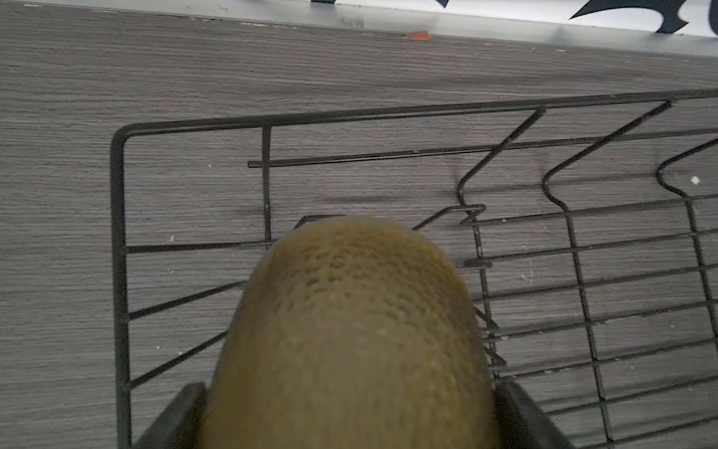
### the depth at point (458, 314)? Reply in plain English.
I'd estimate 0.092 m.

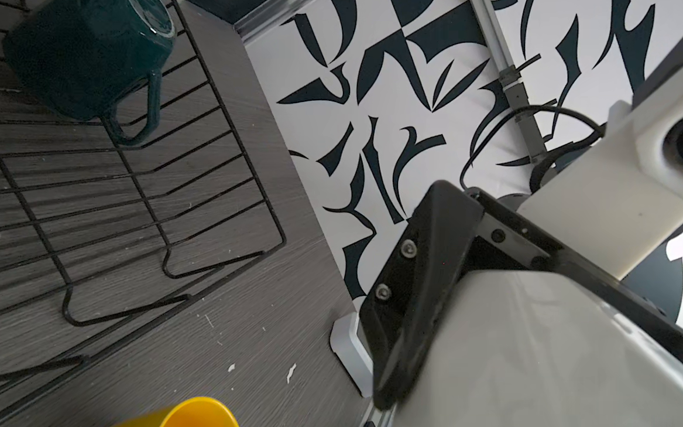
### the depth at point (87, 422)? Reply in plain English.
I'd estimate 0.321 m.

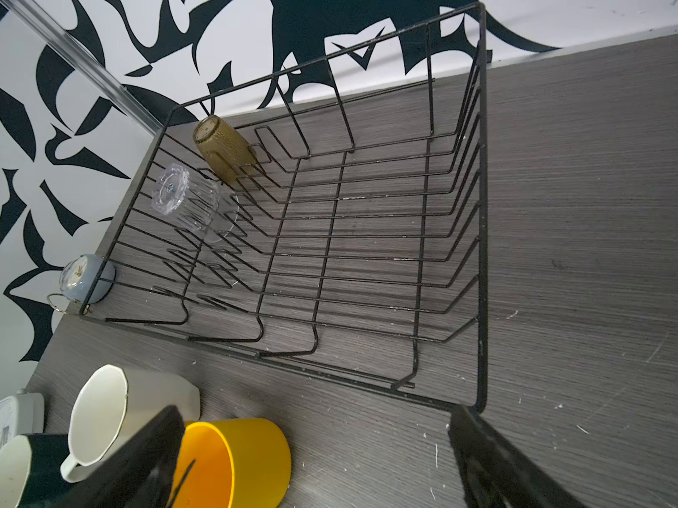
### the depth at point (433, 165)? Reply in plain English.
I'd estimate 0.369 m.

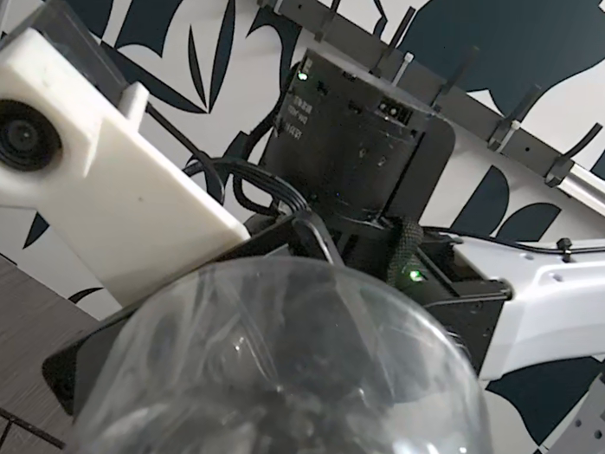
### the depth at point (495, 265)? Reply in plain English.
I'd estimate 0.306 m.

